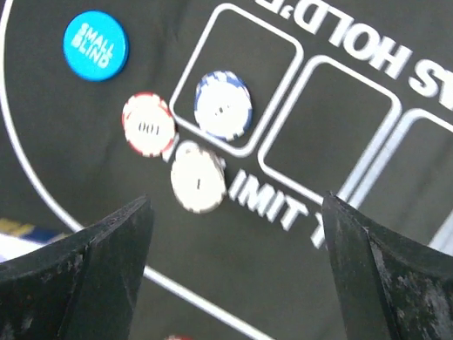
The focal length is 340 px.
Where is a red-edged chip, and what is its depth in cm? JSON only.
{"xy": [148, 125], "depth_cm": 26.0}
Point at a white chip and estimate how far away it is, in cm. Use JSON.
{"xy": [199, 179], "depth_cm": 25.4}
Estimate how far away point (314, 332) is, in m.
0.278
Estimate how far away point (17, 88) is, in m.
0.275
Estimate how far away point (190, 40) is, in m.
0.253
